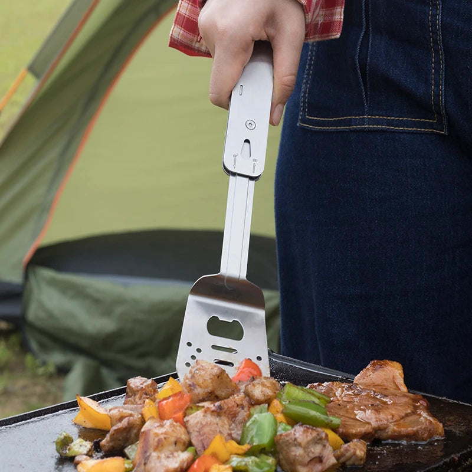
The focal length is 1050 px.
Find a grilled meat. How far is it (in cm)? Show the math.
Position in the image: (379, 406)
Edges: (308, 386), (442, 426)
Size in pixels = √((442 - 308)² + (426 - 386)²) = 140 px
Real size ≈ 11.5 cm
Distance from the camera = focal length · real size / size in pixels = 1050 · 11.5 / 140 = 86.2 cm
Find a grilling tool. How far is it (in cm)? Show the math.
Position in the image: (237, 228)
Edges: (220, 364), (261, 41)
Size in pixels = √((261 - 220)² + (364 - 41)²) = 326 px
Real size ≈ 28.4 cm
Distance from the camera = focal length · real size / size in pixels = 1050 · 28.4 / 326 = 91.5 cm
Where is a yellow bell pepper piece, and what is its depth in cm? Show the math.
Position in the image: (225, 448)
Edges: (203, 451), (250, 448)
Size in pixels = √((250 - 203)² + (451 - 448)²) = 47 px
Real size ≈ 3.6 cm
Distance from the camera = focal length · real size / size in pixels = 1050 · 3.6 / 47 = 80.4 cm
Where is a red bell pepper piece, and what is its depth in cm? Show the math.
Position in the image: (174, 406)
Edges: (159, 417), (190, 395)
Size in pixels = √((190 - 159)² + (417 - 395)²) = 38 px
Real size ≈ 3.2 cm
Distance from the camera = focal length · real size / size in pixels = 1050 · 3.2 / 38 = 88.4 cm
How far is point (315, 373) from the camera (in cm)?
98.9
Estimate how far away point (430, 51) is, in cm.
103.9
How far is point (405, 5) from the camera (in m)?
1.030
